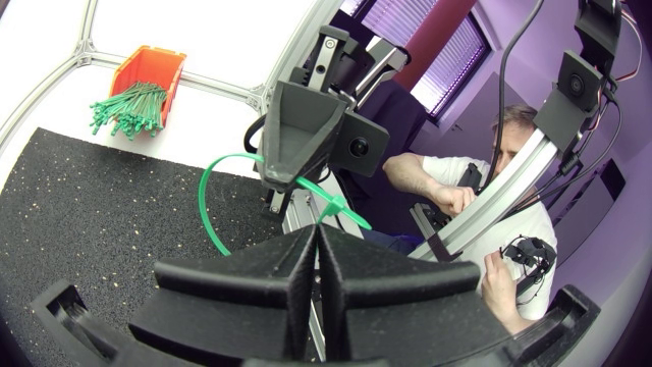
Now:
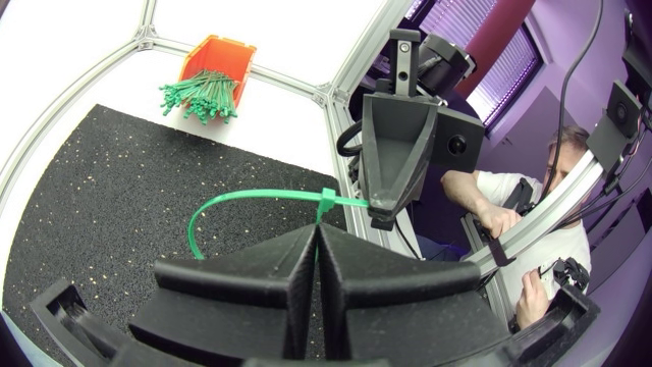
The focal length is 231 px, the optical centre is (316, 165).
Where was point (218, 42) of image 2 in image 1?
[149, 52]
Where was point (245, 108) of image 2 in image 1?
[176, 119]
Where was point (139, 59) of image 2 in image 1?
[78, 76]
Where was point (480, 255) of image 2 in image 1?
[419, 252]
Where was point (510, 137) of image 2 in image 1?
[460, 123]
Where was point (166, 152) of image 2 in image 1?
[100, 171]
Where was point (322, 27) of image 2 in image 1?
[253, 28]
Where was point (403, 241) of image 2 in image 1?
hidden
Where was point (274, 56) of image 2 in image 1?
[207, 62]
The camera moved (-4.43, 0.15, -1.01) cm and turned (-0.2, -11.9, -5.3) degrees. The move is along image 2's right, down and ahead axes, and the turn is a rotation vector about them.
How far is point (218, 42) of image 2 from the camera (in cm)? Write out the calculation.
Same point in image 1: (149, 52)
Lens distortion: too large to triangulate
Depth: about 52.1 cm
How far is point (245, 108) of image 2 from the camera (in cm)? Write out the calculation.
Same point in image 1: (176, 119)
Lens distortion: too large to triangulate
Depth: about 55.9 cm
